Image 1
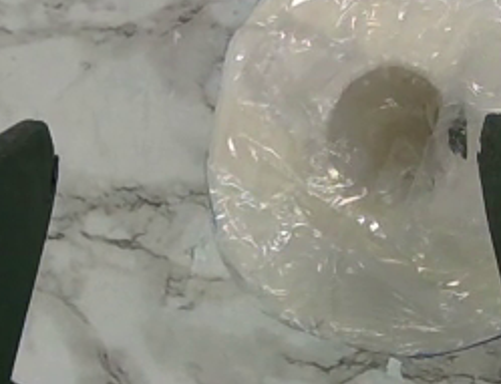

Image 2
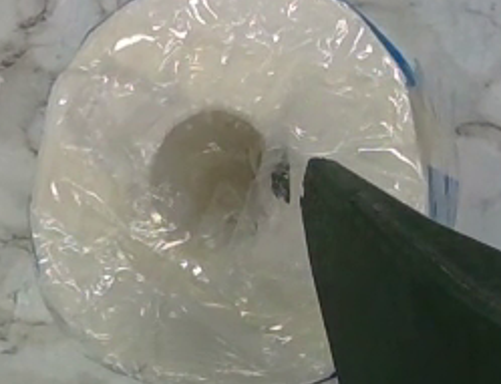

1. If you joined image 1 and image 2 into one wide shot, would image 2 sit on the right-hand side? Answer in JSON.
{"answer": "yes"}
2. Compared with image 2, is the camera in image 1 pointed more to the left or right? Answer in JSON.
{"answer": "left"}
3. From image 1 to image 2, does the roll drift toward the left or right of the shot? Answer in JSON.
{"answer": "left"}
